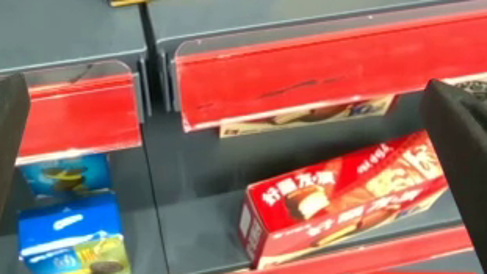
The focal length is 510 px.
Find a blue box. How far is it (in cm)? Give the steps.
Position in the image: (74, 255)
Opposite edges: (21, 254), (121, 233)
Apparent span = sqrt((121 - 21)^2 + (254 - 233)^2) = 102 px
Real span ≈ 9.4 cm
Depth = focal length * real span / apparent span = 510 * 9.4 / 102 = 47.0 cm
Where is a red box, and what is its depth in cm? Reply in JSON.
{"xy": [348, 194], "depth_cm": 52.6}
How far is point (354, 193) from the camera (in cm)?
52.7
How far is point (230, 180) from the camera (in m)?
0.650
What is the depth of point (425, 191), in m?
0.566
